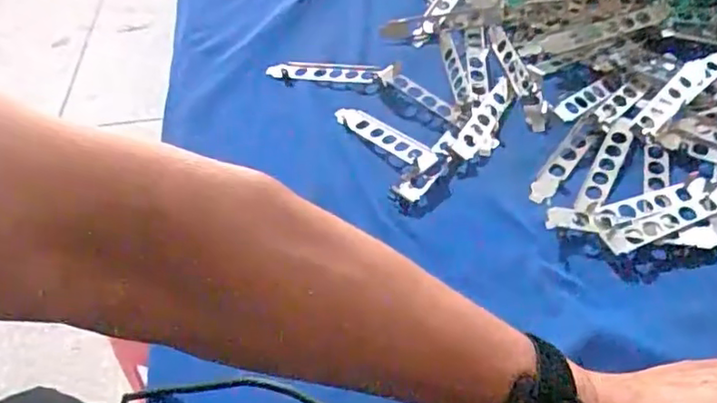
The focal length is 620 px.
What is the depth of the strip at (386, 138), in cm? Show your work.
Edges: (335, 111), (432, 163)
True span ≈ 9.1 cm
Span in the image = √((432 − 335)² + (163 − 111)²) = 110 px
Distance from the camera = focal length × true span ÷ span in the image = 620 × 9.1 ÷ 110 = 51.3 cm
